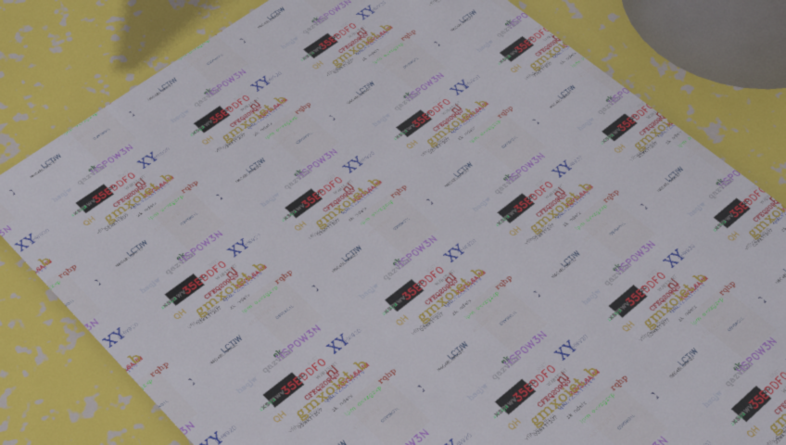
From the look of it, the spot at pixel (x=162, y=199) is 0.526 m from the camera.
The distance from the camera to the spot at pixel (x=640, y=385) comes out to 0.476 m.
From where the picture was taken, the spot at pixel (x=669, y=324) is about 0.489 m away.
The image puts the spot at pixel (x=779, y=123) at a depth of 0.540 m.
Measured from the camera, the spot at pixel (x=678, y=258) is 0.504 m away.
The spot at pixel (x=546, y=118) has a depth from the camera of 0.542 m.
